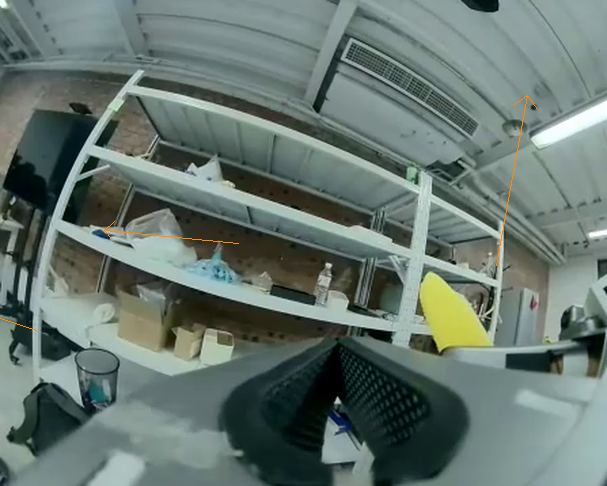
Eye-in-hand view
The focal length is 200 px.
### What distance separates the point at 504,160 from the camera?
1.29 m

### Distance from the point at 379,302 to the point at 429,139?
1.42 m

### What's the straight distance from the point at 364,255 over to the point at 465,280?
0.92 m

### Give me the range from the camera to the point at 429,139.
1.38 m

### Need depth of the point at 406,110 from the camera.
1.24 m

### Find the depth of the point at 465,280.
1.40 m

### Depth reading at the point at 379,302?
1.52 m

